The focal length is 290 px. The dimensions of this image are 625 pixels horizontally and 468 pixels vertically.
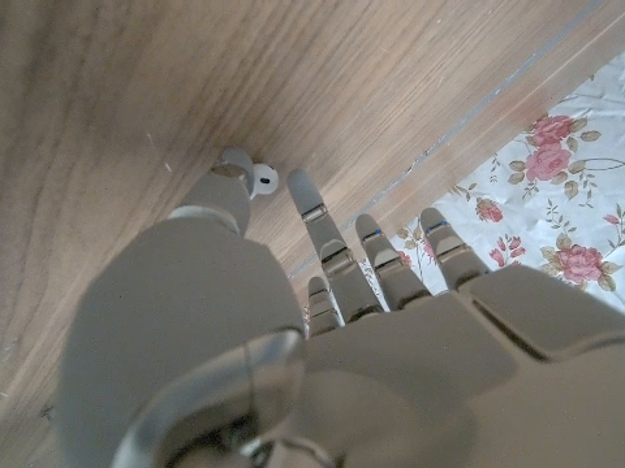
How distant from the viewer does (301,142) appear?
0.171 meters

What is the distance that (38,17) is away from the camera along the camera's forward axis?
0.077m

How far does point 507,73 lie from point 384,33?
0.598ft

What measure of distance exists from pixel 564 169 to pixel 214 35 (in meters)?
0.551

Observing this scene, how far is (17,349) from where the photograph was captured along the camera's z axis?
0.617 feet

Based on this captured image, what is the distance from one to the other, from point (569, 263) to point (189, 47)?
0.574 meters

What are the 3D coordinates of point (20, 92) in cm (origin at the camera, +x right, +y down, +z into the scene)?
(-8.1, -3.6, 8.7)

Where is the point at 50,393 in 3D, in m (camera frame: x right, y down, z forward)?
(-0.235, 0.132, 0.273)

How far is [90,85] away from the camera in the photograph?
9.4 centimetres

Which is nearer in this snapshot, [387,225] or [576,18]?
[576,18]

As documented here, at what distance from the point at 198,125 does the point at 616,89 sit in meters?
0.594

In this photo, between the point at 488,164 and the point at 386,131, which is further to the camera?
the point at 488,164

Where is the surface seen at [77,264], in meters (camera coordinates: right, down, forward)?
(-0.119, 0.015, 0.155)

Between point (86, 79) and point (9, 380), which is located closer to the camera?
point (86, 79)

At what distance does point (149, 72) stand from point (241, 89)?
0.111ft

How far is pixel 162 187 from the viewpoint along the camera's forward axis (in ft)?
0.469

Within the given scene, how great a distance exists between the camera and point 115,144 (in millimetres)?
113

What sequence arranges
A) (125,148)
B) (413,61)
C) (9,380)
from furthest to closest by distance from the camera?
(9,380)
(413,61)
(125,148)

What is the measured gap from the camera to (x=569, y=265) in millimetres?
439

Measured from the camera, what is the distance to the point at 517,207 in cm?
47.4

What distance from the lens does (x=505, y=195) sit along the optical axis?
48.3 cm

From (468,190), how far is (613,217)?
204 millimetres

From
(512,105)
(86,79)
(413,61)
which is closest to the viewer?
(86,79)
